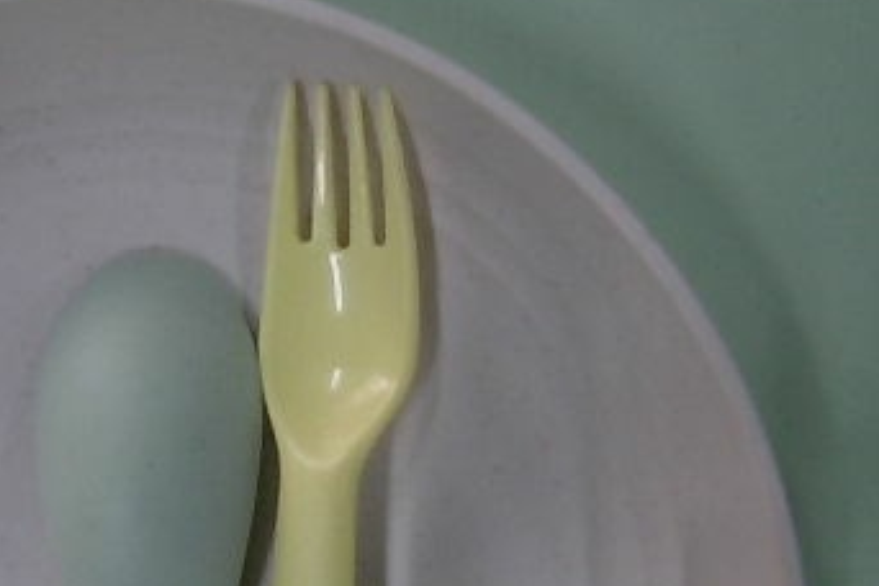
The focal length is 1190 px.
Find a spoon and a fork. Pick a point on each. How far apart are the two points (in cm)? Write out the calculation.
Spoon: pixel (147, 386), depth ≈ 18.7 cm
Fork: pixel (340, 268), depth ≈ 18.2 cm
Offset in the image plane ≈ 3.5 cm
Depth offset = 18.7 - 18.2 = 0.5 cm
Total distance = √(offset in the image plane² + depth offset²) = √(3.5² + 0.5²) = 3.5 cm
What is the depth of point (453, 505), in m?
0.187
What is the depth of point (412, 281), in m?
0.181
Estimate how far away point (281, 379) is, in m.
0.185
